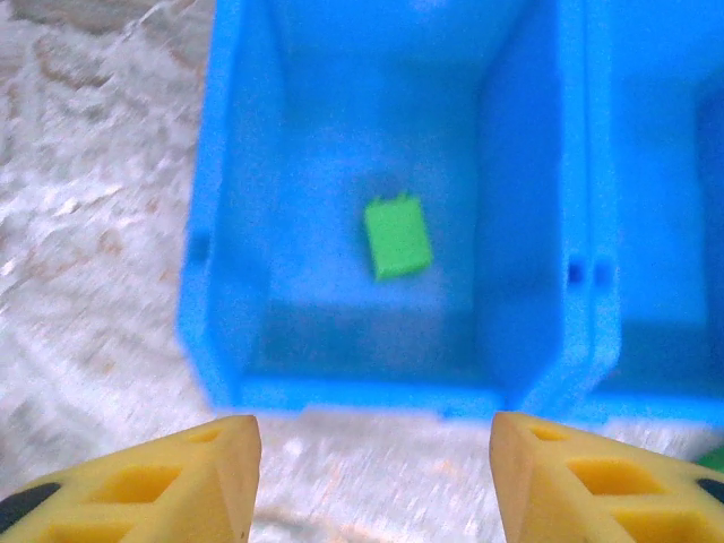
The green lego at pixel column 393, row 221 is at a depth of 10 in.
